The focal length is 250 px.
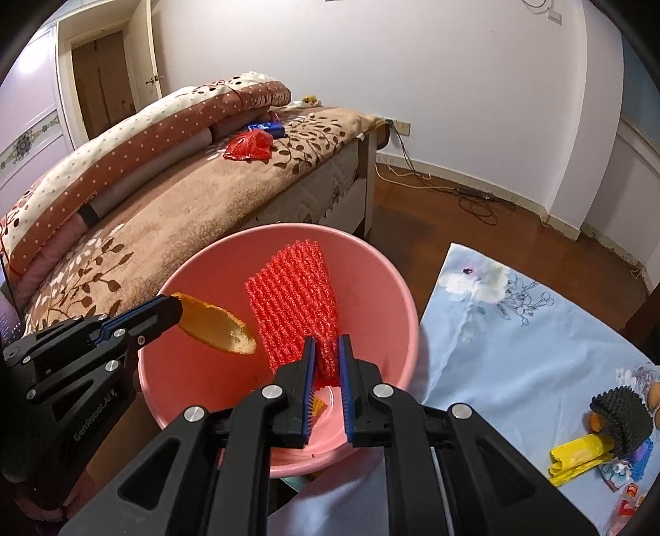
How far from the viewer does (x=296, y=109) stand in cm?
70.2

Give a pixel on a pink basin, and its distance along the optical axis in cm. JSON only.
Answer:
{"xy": [198, 371], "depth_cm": 21.7}

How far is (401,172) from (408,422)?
5.368 feet

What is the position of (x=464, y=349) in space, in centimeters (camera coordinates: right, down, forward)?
(11.2, 5.7, 18.2)

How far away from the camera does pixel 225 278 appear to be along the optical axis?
0.251 m

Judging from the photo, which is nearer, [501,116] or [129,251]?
[129,251]

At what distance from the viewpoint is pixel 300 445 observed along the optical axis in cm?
6.3

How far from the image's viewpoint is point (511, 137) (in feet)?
3.268

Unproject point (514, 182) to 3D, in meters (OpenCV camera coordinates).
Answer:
(1.142, -0.598, 1.165)

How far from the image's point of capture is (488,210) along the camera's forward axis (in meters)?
1.190

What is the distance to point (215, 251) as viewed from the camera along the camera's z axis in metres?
0.239

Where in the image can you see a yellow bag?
(576, 458)

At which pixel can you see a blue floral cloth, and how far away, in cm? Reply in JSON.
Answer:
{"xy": [515, 329], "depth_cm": 19.3}

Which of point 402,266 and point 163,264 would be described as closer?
point 163,264

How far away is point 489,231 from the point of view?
1073 mm

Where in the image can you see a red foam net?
[292, 301]

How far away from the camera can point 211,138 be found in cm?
49.5

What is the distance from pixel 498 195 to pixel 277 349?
1.674m

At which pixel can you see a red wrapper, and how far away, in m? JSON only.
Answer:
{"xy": [250, 146], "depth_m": 0.420}

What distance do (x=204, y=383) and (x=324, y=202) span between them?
506 millimetres

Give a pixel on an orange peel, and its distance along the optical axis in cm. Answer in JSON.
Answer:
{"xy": [213, 325], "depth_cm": 15.7}

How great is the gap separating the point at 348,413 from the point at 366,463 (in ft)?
0.327
